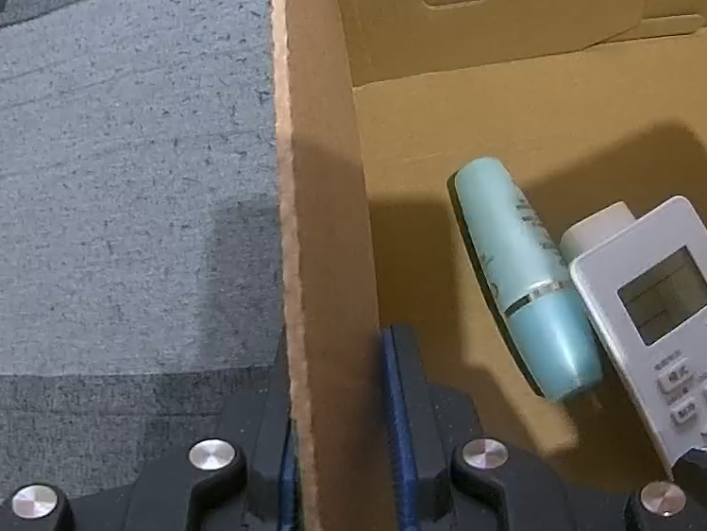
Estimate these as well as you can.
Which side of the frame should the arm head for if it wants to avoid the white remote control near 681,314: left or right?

Left.

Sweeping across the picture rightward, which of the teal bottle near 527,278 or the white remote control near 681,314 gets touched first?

The teal bottle.

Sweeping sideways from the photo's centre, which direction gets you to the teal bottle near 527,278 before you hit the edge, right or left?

Right.

